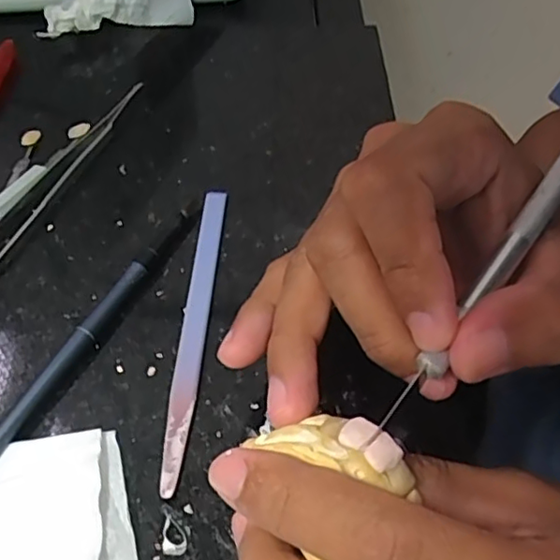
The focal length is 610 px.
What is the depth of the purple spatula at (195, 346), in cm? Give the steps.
Edges: (216, 192), (166, 500)
Actual size ≈ 12.2 cm
Size in pixels = √((216 - 166)² + (500 - 192)²) = 312 px
Depth = focal length · actual size / size in pixels = 610 · 12.2 / 312 = 23.9 cm
